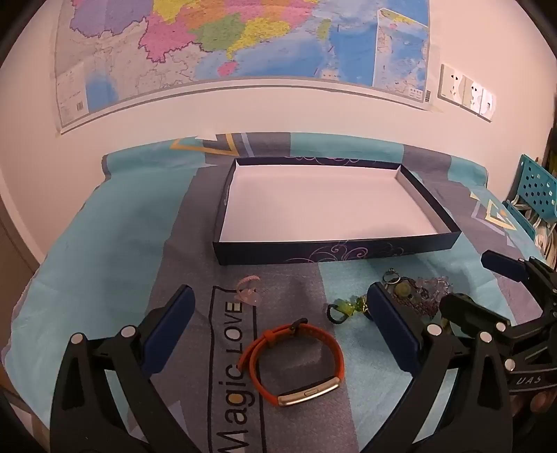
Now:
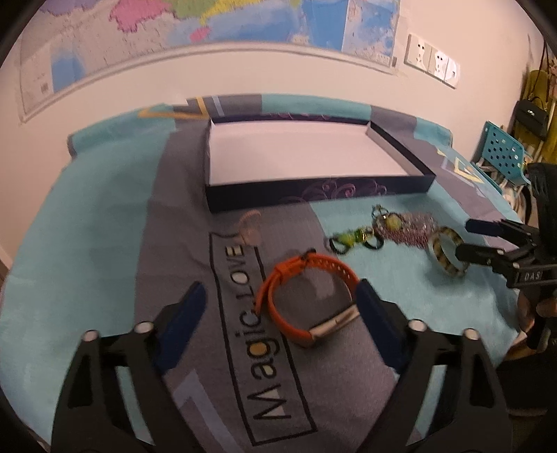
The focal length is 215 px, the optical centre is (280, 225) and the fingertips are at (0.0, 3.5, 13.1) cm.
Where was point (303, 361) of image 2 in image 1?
[272, 417]
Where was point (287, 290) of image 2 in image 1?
[273, 353]
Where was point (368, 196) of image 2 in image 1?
[383, 257]
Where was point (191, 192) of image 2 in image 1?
[205, 240]
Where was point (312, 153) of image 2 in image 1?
[332, 203]
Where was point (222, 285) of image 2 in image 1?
[216, 338]
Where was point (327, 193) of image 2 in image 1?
[336, 256]
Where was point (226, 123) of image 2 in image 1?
[251, 165]
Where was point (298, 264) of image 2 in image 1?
[286, 332]
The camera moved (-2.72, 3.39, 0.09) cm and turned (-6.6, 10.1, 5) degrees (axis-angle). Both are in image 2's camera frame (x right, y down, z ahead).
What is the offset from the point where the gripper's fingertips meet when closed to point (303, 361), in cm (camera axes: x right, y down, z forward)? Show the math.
Match in image 1: (272, 417)
Lens distortion: large, but it has little effect on this depth
Corrected for the turn = (272, 417) rotated by (6.6, -10.1, -5) degrees = (251, 380)
Disparity in x = 251 - 303 = -52 px
Pixels from centre = 251 - 280 = -29 px
Depth = (focal length * move right - pixels from centre * move ahead) / disparity = (215 * (-2.72) - (-29) * 0.09) / (-52) = (-584.8 - (-2.61)) / (-52) = -582.19 / (-52) = 11.2 cm
Right of the camera ≈ 1.4 cm
Down from the camera ≈ 8.3 cm
Offset = (right, down, depth) - fingertips = (1.4, 8.3, 11.2) - (0.0, 3.5, 13.1) = (1.4, 4.8, -1.9) cm
Would closing now pinch that exact spot? no
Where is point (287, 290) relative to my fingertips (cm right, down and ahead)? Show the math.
Match in image 1: (273, 353)
Lens distortion: large, but it has little effect on this depth
Corrected for the turn = (273, 353) rotated by (6.6, -10.1, -5) degrees = (246, 325)
Disparity in x = 246 - 287 = -41 px
Pixels from centre = 246 - 280 = -34 px
Depth = (focal length * move right - pixels from centre * move ahead) / disparity = (215 * (-2.72) - (-34) * 0.09) / (-41) = (-584.8 - (-3.06)) / (-41) = -581.74 / (-41) = 14.2 cm
Right of the camera = (x - centre x) * depth / focal length = (287 - 280) * 14.2 / 215 = 0.5 cm
Down from the camera = (y - centre y) * depth / focal length = (290 - 225) * 14.2 / 215 = 4.3 cm
Offset = (right, down, depth) - fingertips = (0.5, 4.3, 14.2) - (0.0, 3.5, 13.1) = (0.5, 0.8, 1.1) cm
Would closing now pinch that exact spot? maybe
